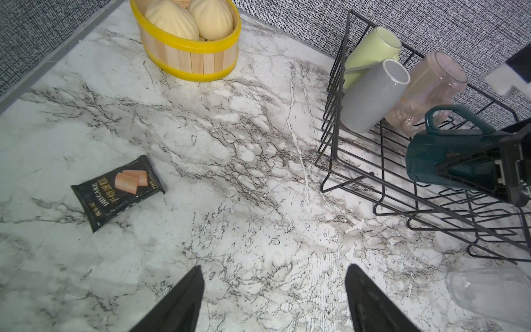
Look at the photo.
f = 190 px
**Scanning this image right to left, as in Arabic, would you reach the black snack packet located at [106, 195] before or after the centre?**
After.

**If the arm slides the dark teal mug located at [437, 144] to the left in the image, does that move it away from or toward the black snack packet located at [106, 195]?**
Toward.

